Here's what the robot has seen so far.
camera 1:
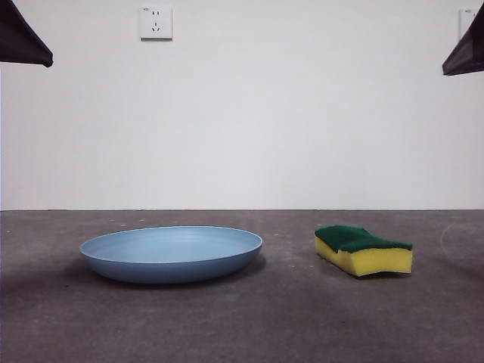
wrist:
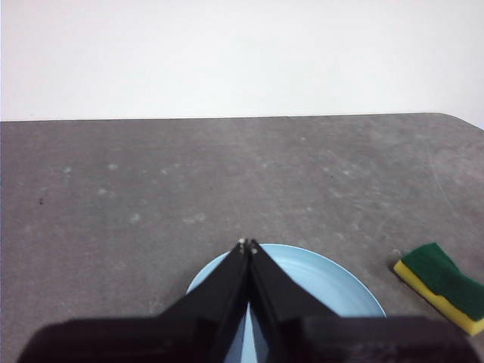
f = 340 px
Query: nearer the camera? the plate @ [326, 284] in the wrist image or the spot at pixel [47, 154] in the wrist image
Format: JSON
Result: {"estimate": "plate @ [326, 284] in the wrist image"}
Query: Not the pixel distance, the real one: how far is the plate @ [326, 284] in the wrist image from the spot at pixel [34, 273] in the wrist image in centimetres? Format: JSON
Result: {"estimate_cm": 31.4}
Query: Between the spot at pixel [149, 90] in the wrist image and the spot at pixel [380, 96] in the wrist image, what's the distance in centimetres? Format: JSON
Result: {"estimate_cm": 61.0}
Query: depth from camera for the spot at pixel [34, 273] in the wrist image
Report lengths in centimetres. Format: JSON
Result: {"estimate_cm": 36.0}
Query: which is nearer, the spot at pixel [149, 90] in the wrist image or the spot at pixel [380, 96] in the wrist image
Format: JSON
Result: {"estimate": "spot at pixel [149, 90] in the wrist image"}
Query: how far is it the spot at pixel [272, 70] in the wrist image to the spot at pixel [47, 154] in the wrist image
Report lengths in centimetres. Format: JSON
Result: {"estimate_cm": 48.6}
